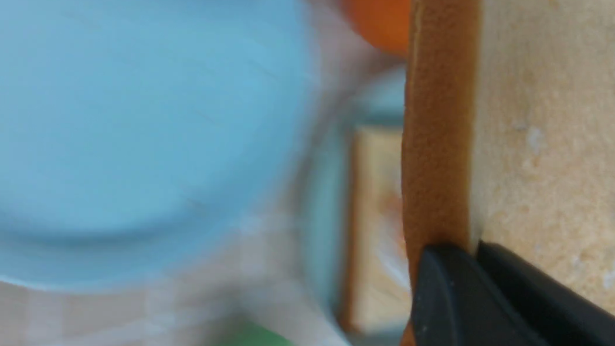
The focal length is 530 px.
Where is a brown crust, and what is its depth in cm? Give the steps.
Position in the image: (439, 111)
Edges: (405, 110), (475, 113)
Span in the image = √((475 - 405)² + (113 - 110)²) = 70 px
Physical span ≈ 1.3 cm
Distance = focal length · physical span / span in the image = 530 · 1.3 / 70 = 9.8 cm
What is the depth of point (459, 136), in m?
0.103
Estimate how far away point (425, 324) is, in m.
0.106
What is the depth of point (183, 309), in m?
0.251
